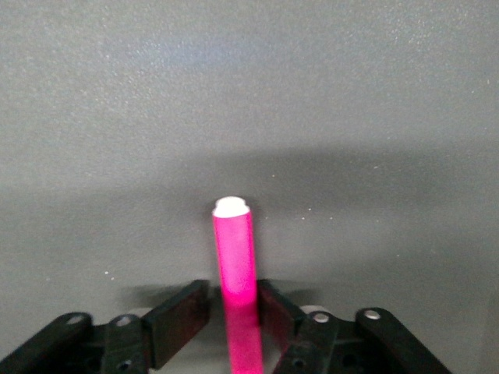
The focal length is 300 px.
Are my fingertips within 4 inches of the pink marker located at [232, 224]? (Y/N)
Answer:
Y
